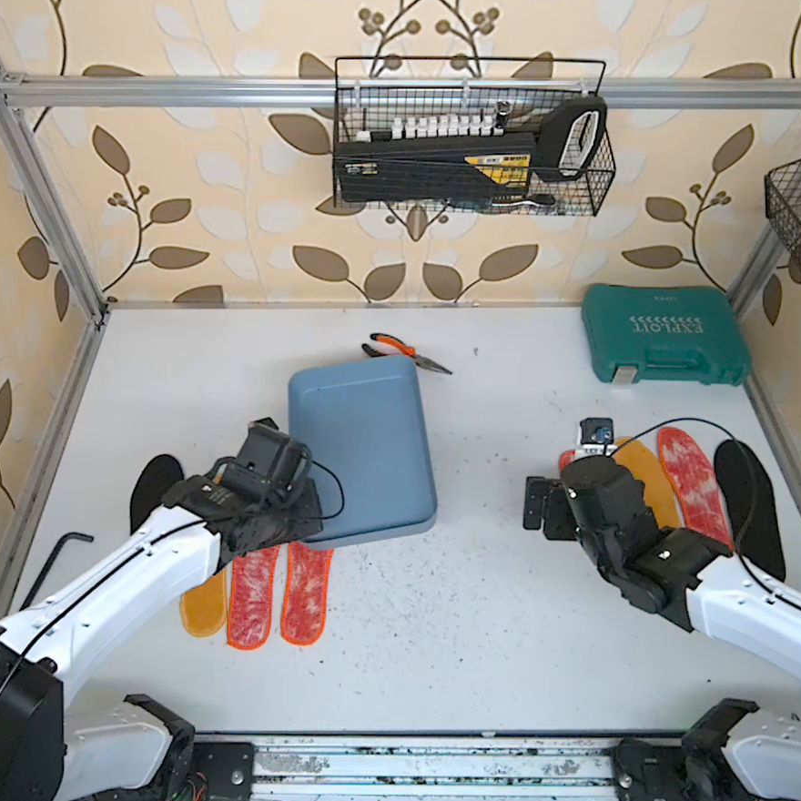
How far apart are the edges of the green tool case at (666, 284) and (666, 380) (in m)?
0.178
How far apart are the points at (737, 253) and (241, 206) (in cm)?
86.2
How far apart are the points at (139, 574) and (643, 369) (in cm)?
85.5
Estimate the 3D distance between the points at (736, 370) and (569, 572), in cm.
45.6
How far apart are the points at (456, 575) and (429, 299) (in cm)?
54.6
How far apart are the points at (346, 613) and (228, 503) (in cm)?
34.7
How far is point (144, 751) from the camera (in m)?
0.614
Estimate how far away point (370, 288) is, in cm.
123.1
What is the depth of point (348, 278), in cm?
122.6
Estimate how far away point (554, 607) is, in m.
0.886
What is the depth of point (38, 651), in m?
0.441
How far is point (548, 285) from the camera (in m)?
1.229
